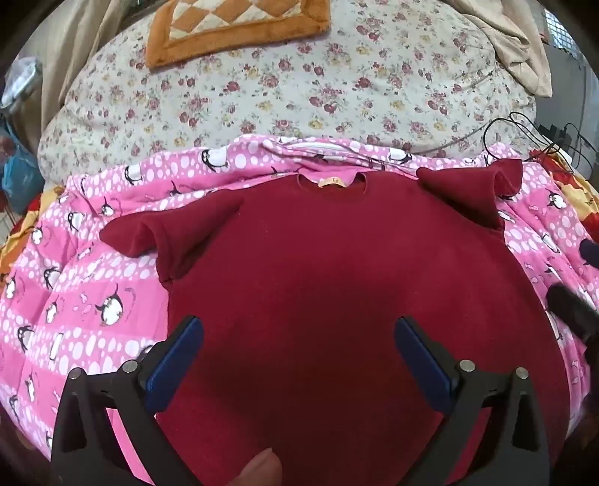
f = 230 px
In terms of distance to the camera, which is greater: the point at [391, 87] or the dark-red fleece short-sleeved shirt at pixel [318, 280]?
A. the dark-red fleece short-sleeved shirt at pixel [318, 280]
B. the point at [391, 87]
B
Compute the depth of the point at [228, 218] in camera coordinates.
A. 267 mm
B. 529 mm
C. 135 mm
A
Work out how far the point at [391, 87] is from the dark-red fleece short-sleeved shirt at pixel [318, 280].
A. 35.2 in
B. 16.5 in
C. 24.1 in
B
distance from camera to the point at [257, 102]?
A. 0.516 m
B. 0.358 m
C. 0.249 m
B
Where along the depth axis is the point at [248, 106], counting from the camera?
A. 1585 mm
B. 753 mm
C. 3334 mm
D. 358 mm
D
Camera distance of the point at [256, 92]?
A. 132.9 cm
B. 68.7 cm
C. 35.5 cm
C
